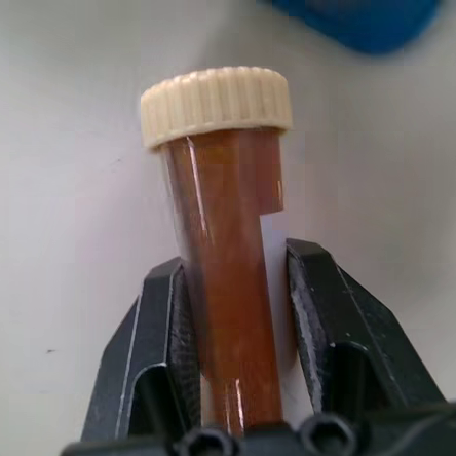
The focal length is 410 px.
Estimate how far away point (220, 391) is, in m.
0.087
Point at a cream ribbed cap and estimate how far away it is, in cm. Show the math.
Pixel: (202, 102)
Endpoints: (141, 113), (288, 93)
Size in pixels = √((288 - 141)² + (113 - 93)²) = 148 px
Actual size ≈ 3.0 cm
Distance = focal length × actual size / size in pixels = 410 × 3.0 / 148 = 8.3 cm
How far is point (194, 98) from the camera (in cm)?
7.8
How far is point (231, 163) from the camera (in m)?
0.081
